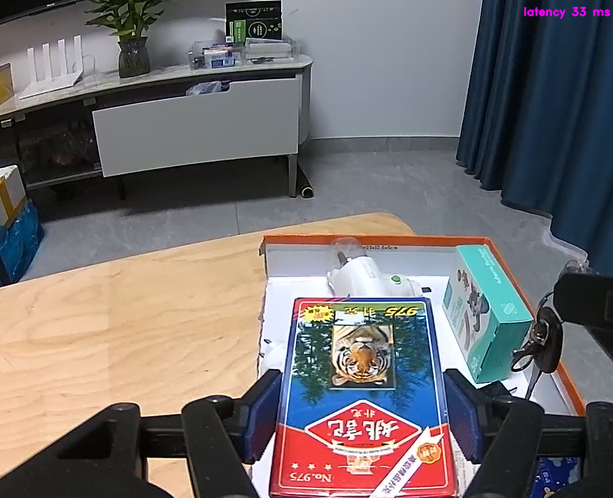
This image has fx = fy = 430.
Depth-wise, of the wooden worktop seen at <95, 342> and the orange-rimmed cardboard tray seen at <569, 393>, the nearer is the orange-rimmed cardboard tray.
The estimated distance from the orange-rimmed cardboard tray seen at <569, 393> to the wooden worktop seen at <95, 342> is 1.3 feet.
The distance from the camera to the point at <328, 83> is 5.1 feet.
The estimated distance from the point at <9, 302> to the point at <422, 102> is 5.3 feet.
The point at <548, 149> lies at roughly 4.0 feet from the camera.
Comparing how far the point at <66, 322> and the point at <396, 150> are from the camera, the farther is the point at <396, 150>.
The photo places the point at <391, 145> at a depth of 5.7 feet.
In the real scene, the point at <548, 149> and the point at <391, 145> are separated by 2.2 feet, point to point.
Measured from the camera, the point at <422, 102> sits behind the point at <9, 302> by 4.1 feet.
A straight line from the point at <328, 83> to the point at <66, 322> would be 4.6 feet long.
